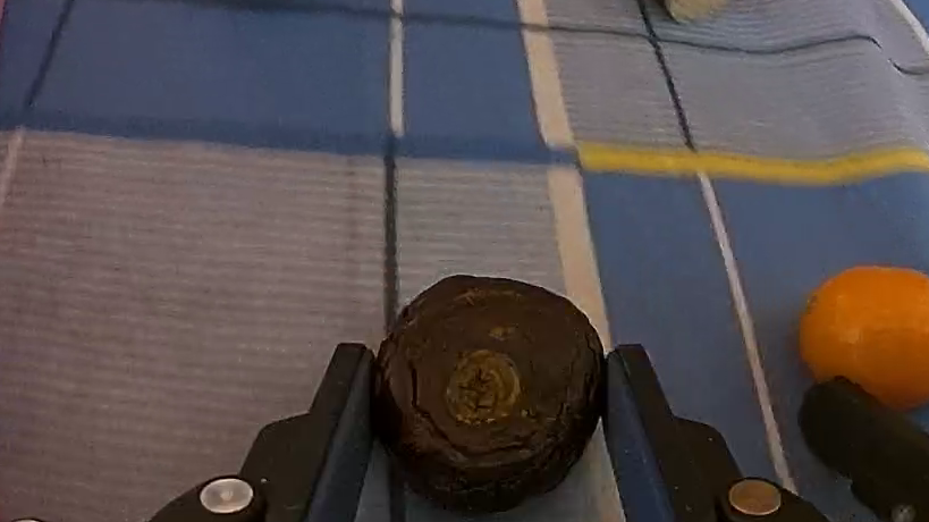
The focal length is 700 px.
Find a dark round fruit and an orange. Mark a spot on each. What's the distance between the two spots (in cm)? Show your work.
Dark round fruit: pixel (489, 389), depth ≈ 10.6 cm
Orange: pixel (879, 328), depth ≈ 12.7 cm
Gap in the image plane ≈ 8.1 cm
Depth gap = 12.7 − 10.6 = 2.1 cm
Straight-line distance = √(gap in the image plane² + depth gap²) = √(8.1² + 2.1²) = 8.4 cm
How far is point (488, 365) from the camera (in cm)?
10.8
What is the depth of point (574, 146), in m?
0.171
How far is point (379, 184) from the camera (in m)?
0.154
